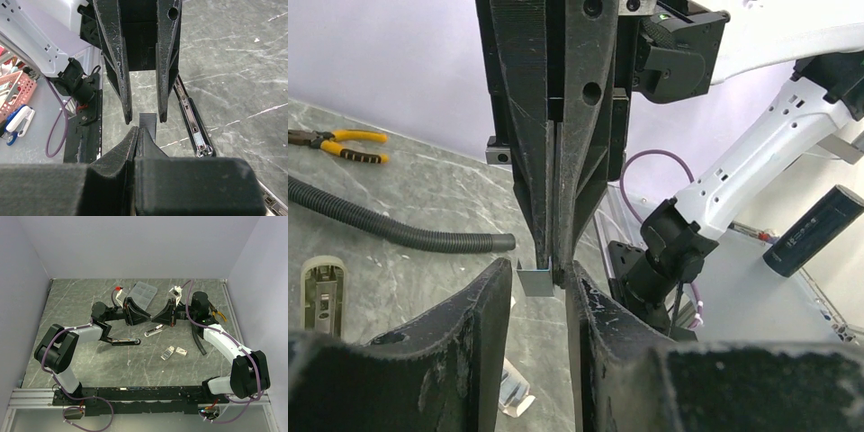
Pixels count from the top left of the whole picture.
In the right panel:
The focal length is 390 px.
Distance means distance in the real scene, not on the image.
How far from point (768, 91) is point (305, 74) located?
0.80 m

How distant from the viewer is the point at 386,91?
2.073 feet

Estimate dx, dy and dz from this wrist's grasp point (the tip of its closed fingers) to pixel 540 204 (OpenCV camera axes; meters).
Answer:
(0.000, -0.023, 0.009)

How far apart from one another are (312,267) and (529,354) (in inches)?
9.38

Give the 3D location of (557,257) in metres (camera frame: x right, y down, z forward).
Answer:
(-0.008, 0.017, 0.158)

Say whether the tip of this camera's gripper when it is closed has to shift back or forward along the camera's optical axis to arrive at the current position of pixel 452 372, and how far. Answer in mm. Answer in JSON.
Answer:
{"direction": "back", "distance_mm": 86}

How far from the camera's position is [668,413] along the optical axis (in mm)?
32

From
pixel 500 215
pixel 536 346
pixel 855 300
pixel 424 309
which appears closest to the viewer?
pixel 424 309

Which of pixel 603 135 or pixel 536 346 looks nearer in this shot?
pixel 603 135

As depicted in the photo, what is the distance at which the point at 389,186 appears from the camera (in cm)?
51.9

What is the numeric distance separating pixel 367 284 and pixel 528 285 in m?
0.31

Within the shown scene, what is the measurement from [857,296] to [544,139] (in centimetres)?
159.9

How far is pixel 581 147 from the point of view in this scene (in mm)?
161

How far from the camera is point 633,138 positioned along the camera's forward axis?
75.4cm

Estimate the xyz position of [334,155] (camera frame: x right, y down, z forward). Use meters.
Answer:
(-0.333, -0.084, 0.514)

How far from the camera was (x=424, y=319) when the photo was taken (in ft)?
0.28

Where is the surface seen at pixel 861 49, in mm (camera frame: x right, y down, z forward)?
(256, -150, 362)

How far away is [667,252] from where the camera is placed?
496mm

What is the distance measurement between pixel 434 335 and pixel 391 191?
495 mm

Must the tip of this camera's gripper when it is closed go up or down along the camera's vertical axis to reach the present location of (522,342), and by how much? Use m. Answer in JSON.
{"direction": "down", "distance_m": 0.122}

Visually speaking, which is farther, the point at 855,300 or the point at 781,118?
the point at 855,300

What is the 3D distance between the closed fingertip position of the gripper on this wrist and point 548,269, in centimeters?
0.8

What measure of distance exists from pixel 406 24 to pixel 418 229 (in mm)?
336

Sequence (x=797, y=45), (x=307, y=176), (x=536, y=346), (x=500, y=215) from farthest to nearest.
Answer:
1. (x=500, y=215)
2. (x=307, y=176)
3. (x=536, y=346)
4. (x=797, y=45)

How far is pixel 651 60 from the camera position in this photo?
257 mm

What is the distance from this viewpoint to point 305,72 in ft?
1.96

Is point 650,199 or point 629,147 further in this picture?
point 650,199
